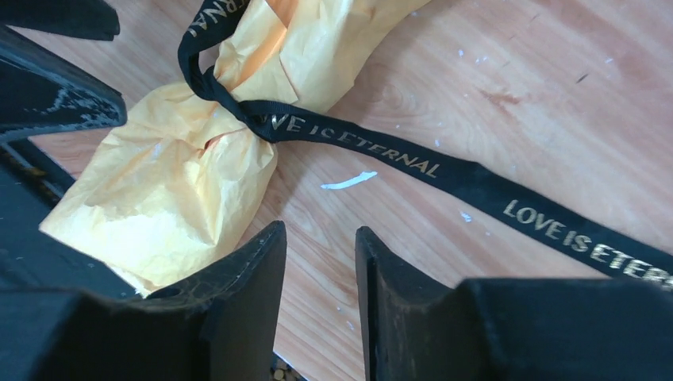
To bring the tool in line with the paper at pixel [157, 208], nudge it left.
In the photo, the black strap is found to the left of the gripper.
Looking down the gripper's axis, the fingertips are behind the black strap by 39 millimeters.
